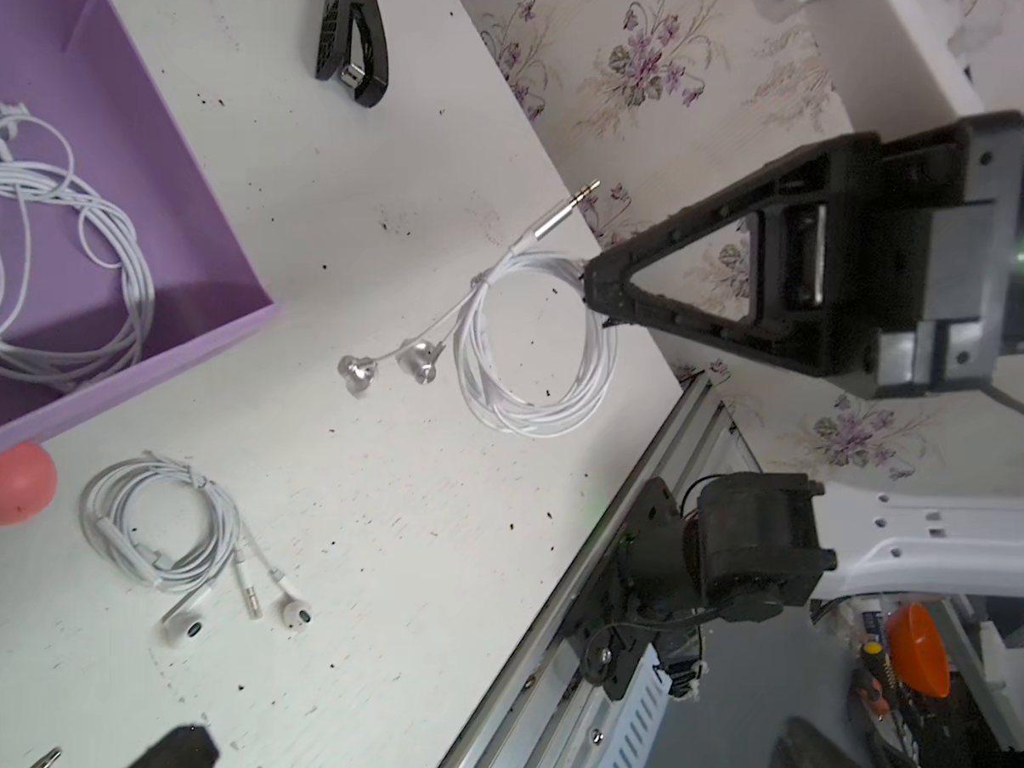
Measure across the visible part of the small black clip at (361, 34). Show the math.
Real size: about 4.7 cm
Endpoints: (321, 29), (385, 37)
Apparent size = sqrt((385 - 321)^2 + (37 - 29)^2) = 64 px
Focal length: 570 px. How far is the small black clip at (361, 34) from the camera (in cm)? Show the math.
Distance = focal length * real size / apparent size = 570 * 4.7 / 64 = 41.9 cm
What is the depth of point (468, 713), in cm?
34.2
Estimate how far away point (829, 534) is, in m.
0.37
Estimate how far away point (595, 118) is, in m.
0.66
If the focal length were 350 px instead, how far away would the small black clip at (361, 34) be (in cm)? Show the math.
Distance = focal length * real size / apparent size = 350 * 4.7 / 64 = 25.7 cm
